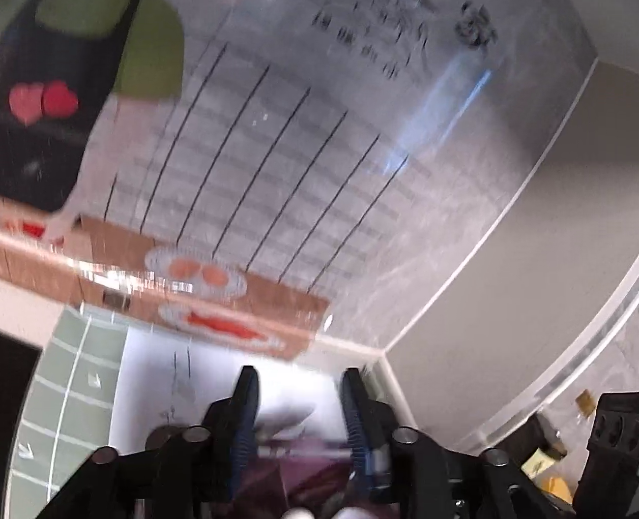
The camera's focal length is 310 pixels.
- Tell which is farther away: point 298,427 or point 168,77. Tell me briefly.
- That's point 298,427.
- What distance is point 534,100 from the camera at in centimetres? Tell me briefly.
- It's roughly 29.8 centimetres from the lens.
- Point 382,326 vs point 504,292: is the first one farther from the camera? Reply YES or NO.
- YES
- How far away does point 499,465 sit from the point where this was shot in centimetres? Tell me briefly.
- Roughly 5.9 centimetres from the viewpoint.
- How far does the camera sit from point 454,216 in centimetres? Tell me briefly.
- Around 37.0 centimetres.
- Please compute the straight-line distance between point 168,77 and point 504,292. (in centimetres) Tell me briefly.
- Somewhere around 43.3 centimetres.
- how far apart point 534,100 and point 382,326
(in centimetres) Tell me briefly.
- My estimate is 39.5 centimetres.
